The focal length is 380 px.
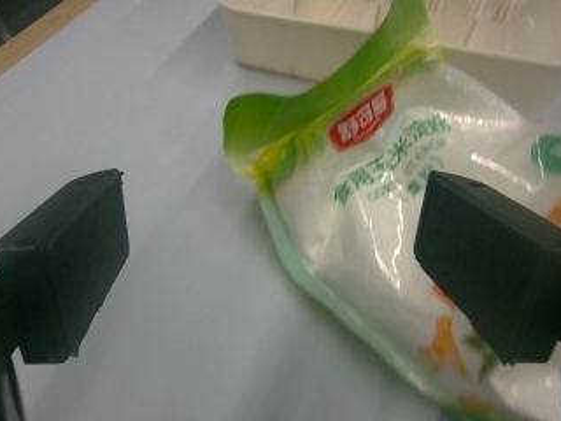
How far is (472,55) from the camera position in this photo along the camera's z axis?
217 millimetres

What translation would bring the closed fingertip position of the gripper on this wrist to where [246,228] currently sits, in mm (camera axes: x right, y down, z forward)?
(-15, 15, 101)

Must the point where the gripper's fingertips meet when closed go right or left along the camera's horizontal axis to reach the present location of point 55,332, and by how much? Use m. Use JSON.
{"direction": "left", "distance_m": 0.038}

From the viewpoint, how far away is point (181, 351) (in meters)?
0.169

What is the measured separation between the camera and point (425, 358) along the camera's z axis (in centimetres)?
14.1

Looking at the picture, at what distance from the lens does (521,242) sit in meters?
0.075

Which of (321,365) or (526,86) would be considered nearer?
(321,365)

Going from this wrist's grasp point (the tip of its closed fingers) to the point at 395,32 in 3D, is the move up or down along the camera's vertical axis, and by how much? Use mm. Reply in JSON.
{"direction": "up", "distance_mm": 79}

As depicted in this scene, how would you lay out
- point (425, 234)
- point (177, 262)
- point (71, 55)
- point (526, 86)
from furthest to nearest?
point (71, 55)
point (526, 86)
point (177, 262)
point (425, 234)

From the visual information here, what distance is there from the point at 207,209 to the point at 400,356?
12.3 cm

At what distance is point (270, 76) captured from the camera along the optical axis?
290 mm

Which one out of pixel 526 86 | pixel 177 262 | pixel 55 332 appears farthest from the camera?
pixel 526 86

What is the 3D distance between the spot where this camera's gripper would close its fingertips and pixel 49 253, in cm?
5.8

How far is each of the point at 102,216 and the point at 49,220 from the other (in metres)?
0.014

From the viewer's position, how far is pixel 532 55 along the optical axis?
291mm

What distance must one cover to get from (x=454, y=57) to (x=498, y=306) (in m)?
0.183

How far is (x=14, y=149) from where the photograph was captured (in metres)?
0.248

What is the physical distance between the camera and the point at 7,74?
303mm

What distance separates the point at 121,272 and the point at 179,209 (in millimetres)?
48

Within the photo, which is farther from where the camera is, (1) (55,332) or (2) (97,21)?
(2) (97,21)

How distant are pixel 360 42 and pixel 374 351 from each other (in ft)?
0.598

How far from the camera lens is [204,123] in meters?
0.261

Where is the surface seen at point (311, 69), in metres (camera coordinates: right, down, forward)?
(0.021, -0.101, 0.275)

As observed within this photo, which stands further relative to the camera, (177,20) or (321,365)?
(177,20)

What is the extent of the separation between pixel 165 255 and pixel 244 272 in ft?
0.144

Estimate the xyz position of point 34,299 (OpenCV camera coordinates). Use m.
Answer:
(-0.045, 0.016, 0.066)

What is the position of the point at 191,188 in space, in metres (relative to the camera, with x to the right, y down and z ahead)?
(-0.054, -0.013, 0.226)
